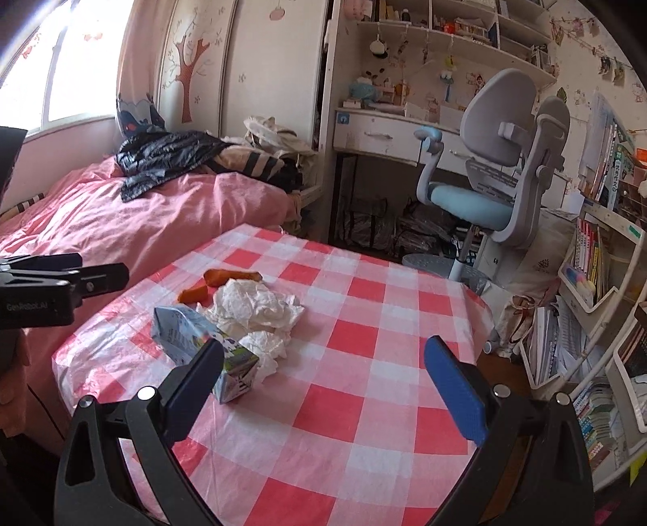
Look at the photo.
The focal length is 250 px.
whether the carton located at 180,330 is farther from the viewer than the tissue located at 255,304
(yes/no) -> no
Tell me how far into the scene the spot at 384,269 sits, measured from the camera. Round it. -> 45 centimeters or so.
How much distance separates the camera from the spot at 204,282? Round it. -> Approximately 36 centimeters.
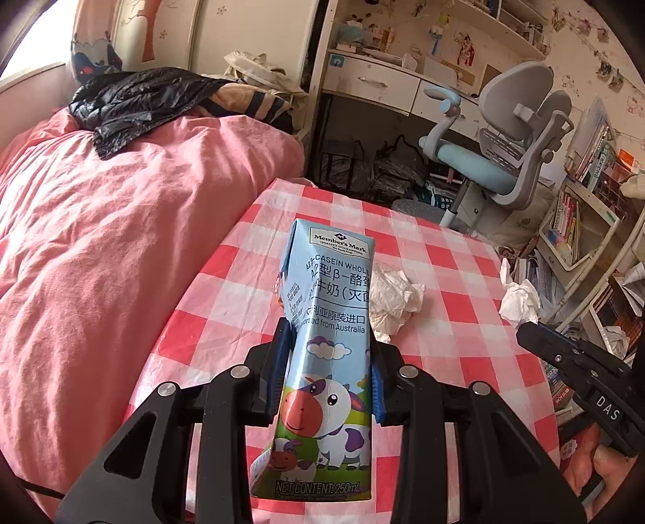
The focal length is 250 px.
whether the crumpled white tissue located at 393,298 is farther from the viewer than the blue milk carton located at 327,347
(yes/no) -> yes
Tell me how far into the scene the black jacket located at 137,101 sits, measured from the camera. Round it. -> 44 centimeters or so.
How much distance separates the camera from the red-and-white checked table located at 456,306? Round it. -> Approximately 31 centimeters.
